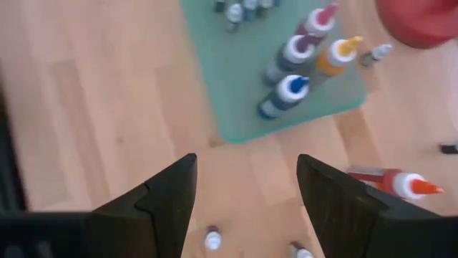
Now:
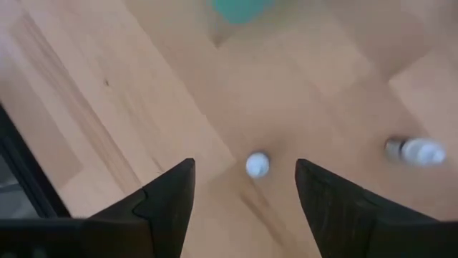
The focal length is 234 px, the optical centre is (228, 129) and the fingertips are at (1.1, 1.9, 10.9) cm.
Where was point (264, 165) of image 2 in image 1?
[219, 243]
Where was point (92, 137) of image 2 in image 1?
[89, 178]
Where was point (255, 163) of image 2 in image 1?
[213, 241]
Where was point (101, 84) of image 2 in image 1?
[115, 141]
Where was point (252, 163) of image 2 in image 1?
[211, 239]
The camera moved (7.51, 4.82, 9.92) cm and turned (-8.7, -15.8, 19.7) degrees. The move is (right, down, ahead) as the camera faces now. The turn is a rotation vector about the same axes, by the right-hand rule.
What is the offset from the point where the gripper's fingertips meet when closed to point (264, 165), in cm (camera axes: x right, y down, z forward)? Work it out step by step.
Match in image 1: (219, 243)
Lens distortion: small
Without the rotation = (219, 243) rotated by (8.7, 15.8, -19.7) degrees = (315, 192)
Shift in x = 315 - 264 = 51 px
Pixels from centre = 315 - 228 = 87 px
Depth = (focal length * move right - pixels from centre * move ahead) / shift = (234 * 7.51 - 87 * 9.92) / 51 = (1757.34 - 863.04) / 51 = 894.3 / 51 = 17.5 cm
Right of the camera = (x - centre x) * depth / focal length = (264 - 228) * 17.5 / 234 = 2.7 cm
Down from the camera = (y - centre y) * depth / focal length = (165 - 129) * 17.5 / 234 = 2.7 cm
Offset = (right, down, depth) - fingertips = (2.7, 2.7, 17.5) - (1.1, 1.9, 10.9) = (1.6, 0.8, 6.6) cm
If I closed now, would that point be between the fingertips? no
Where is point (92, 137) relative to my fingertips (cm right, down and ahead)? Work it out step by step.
Match in image 1: (89, 178)
Lens distortion: small
Without the rotation = (89, 178) rotated by (8.7, 15.8, -19.7) degrees = (182, 167)
Shift in x = 182 - 92 = 90 px
Pixels from centre = 182 - 228 = -46 px
Depth = (focal length * move right - pixels from centre * move ahead) / shift = (234 * 7.51 - (-46) * 9.92) / 90 = (1757.34 - (-456.32)) / 90 = 2213.66 / 90 = 24.6 cm
Right of the camera: about -14.4 cm
Down from the camera: about 0.9 cm
Offset = (right, down, depth) - fingertips = (-14.4, 0.9, 24.6) - (1.1, 1.9, 10.9) = (-15.5, -1.0, 13.7) cm
If I closed now, would that point be between the fingertips? no
